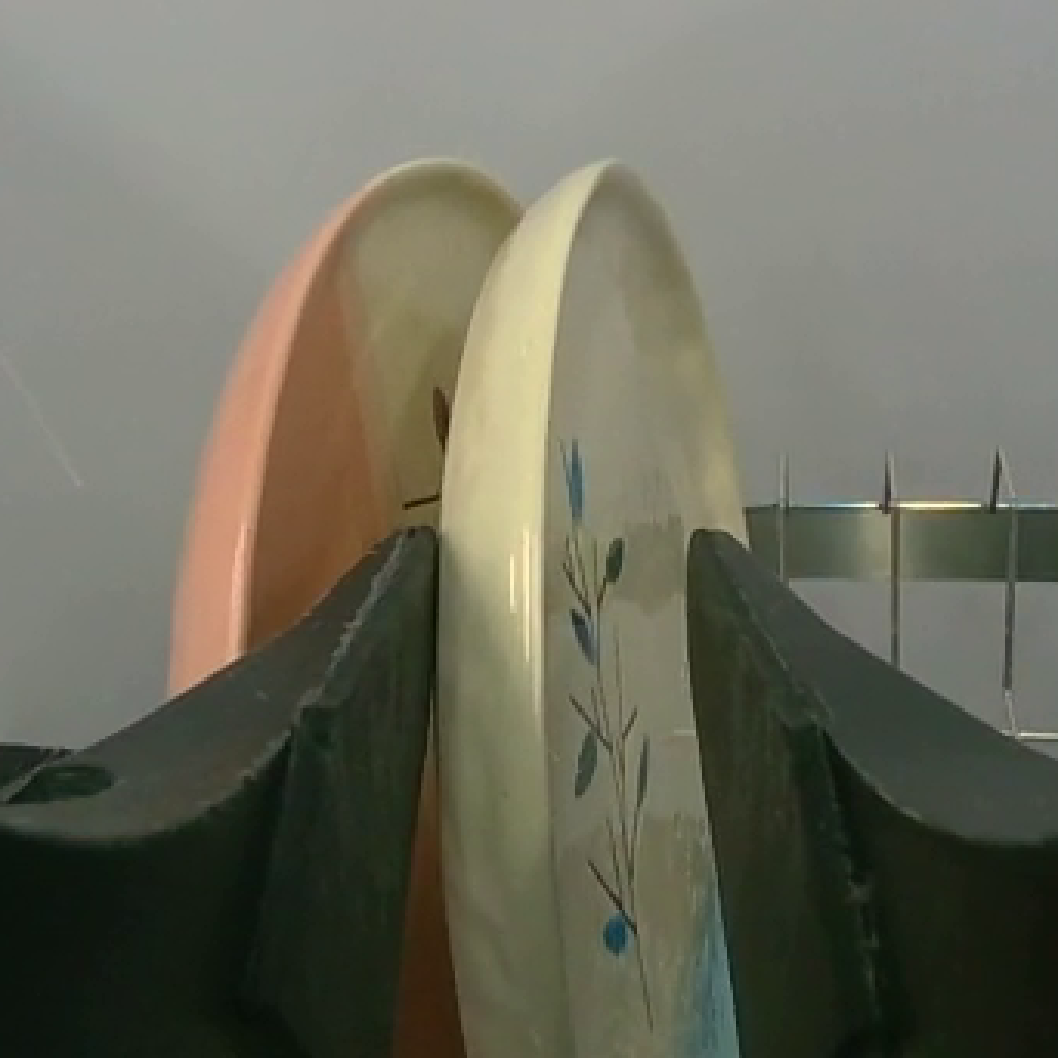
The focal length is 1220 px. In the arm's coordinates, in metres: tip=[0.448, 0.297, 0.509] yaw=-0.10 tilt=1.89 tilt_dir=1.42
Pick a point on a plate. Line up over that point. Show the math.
Plate: at (610, 914)
Spot straight below the gripper: (557, 561)
Error right in the image ~ -0.001 m
Error up in the image ~ -0.011 m
Image right, in the arm's axes = (cos(yaw), sin(yaw)) = (cos(-0.10), sin(-0.10)) = (0.995, -0.100)
Image up, in the arm's axes = (-sin(yaw), cos(yaw)) = (0.100, 0.995)
Move = error right * image right + error up * image up = -0.001 * (0.995, -0.100) + (-0.011) * (0.100, 0.995) = (-0.002, -0.011) m
Goal = tip + move = (0.448, 0.297) + (-0.002, -0.011) = (0.446, 0.286) m
Length of the move = sqrt((-0.002)**2 + (-0.011)**2) = 0.011 m
Already lined up (within 0.02 m)? 0.011 < 0.02, so yes
